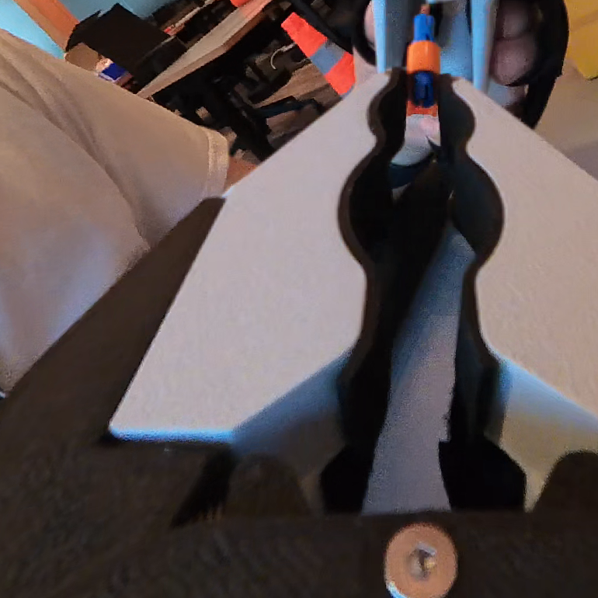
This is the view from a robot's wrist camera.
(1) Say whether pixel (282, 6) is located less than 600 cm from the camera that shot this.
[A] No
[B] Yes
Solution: B
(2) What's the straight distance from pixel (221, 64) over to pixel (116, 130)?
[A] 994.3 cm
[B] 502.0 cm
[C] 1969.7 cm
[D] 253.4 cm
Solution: D
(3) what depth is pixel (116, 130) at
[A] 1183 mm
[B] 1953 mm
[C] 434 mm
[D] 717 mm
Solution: C
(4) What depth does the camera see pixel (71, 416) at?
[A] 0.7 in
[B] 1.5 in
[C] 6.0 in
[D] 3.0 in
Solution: D
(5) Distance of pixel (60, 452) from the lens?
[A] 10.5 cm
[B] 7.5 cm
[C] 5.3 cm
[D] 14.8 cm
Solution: B
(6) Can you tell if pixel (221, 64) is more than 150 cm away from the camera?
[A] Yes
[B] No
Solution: A
